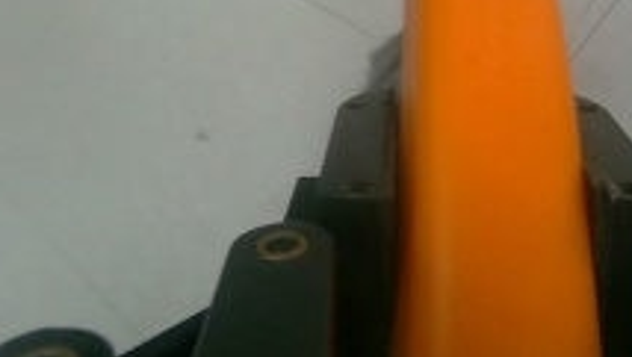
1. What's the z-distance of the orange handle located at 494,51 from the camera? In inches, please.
3.4 in.
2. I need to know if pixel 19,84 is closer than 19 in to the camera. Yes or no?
Yes.
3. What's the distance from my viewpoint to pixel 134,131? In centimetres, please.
18.3 cm.
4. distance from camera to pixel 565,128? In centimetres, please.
8.2 cm.
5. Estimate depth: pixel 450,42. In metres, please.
0.088 m.
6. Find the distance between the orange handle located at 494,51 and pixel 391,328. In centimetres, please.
4.0 cm.
